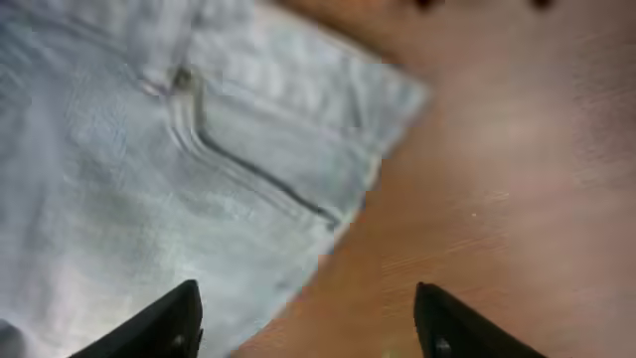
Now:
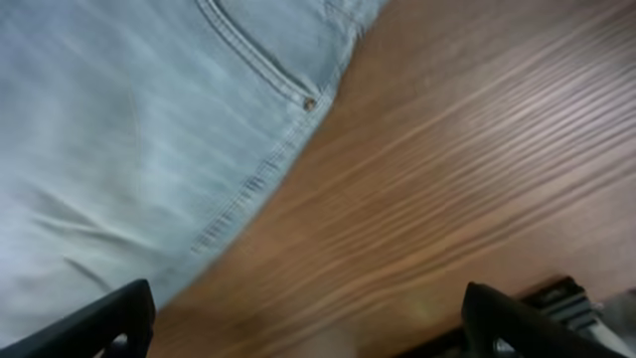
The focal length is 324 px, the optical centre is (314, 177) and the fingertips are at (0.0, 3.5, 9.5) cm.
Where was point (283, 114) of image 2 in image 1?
[307, 237]
